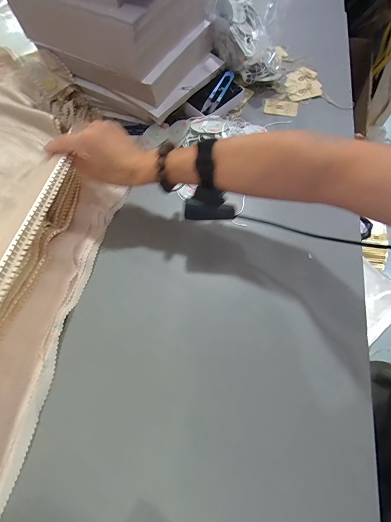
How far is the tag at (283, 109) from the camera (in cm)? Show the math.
Opposite edges: (264, 105), (297, 109)
Real size ≈ 6.8 cm
Size in the image = sqrt((297 - 264)^2 + (109 - 105)^2) = 33 px
Focal length ≈ 270 px
Distance from the camera = focal length * real size / size in the image = 270 * 6.8 / 33 = 55.6 cm
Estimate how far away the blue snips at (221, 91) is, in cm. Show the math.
Opposite edges: (232, 71), (203, 115)
Real size ≈ 10.0 cm
Size in the image = sqrt((232 - 203)^2 + (115 - 71)^2) = 53 px
Distance from the camera = focal length * real size / size in the image = 270 * 10.0 / 53 = 50.9 cm
